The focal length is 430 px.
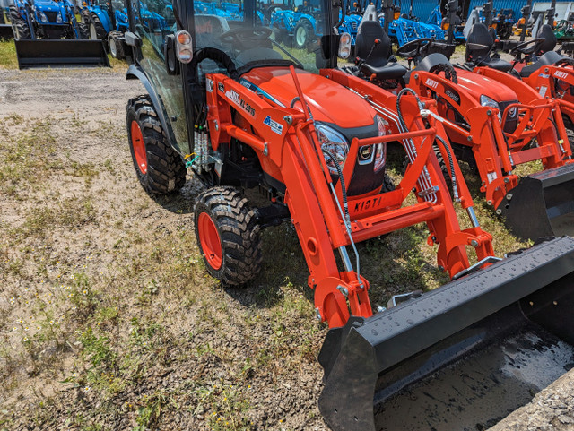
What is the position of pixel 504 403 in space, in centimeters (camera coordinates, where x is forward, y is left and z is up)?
(236, -119, -103)

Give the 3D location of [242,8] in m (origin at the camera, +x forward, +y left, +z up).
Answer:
(3.54, 0.36, 1.70)

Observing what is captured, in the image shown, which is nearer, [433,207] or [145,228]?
[433,207]

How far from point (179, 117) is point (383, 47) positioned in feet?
12.5

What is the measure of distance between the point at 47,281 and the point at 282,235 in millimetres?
1983

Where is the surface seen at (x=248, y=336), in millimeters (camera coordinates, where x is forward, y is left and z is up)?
(2908, 257, -816)

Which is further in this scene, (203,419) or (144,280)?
(144,280)

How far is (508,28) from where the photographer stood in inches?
759

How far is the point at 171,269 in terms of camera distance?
356 centimetres

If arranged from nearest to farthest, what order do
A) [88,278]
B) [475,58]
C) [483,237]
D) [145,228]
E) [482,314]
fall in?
1. [482,314]
2. [483,237]
3. [88,278]
4. [145,228]
5. [475,58]

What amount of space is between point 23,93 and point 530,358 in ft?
32.3

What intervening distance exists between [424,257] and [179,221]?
7.76 ft

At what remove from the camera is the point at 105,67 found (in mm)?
11414

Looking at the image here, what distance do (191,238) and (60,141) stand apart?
3601 mm

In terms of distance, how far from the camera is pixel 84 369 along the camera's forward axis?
2.62m

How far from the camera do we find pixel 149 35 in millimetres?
3945

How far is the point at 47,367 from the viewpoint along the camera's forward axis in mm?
2621

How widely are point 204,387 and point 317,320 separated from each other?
35.9 inches

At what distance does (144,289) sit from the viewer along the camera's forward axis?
10.9 feet

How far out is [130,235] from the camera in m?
4.06

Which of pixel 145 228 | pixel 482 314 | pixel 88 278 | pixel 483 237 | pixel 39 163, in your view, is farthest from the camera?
pixel 39 163

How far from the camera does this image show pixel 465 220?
179 inches
